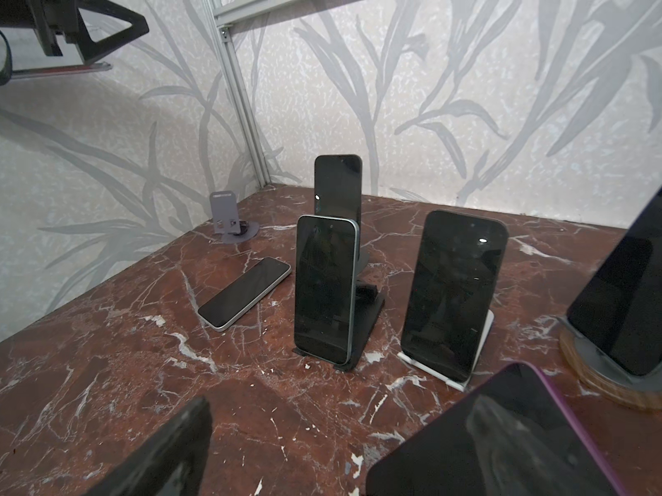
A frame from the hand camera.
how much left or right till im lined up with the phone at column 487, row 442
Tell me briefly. 4.6 cm to the right.
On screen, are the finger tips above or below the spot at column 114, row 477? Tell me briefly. The finger tips appear above the spot at column 114, row 477 in the frame.
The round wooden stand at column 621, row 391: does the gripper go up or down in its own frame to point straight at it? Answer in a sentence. You'd move down.
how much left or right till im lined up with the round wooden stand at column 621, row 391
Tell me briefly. 25.4 cm to the right.
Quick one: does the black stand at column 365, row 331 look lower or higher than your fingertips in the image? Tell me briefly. The black stand at column 365, row 331 is higher in the image.
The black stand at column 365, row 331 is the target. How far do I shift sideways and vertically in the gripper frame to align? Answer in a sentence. The gripper should go 3.8 cm to the right and 15.2 cm down.
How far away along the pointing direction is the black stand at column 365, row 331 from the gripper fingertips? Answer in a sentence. It's 20.4 cm.
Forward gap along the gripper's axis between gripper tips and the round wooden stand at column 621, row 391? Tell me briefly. 10.4 cm from the fingertips.
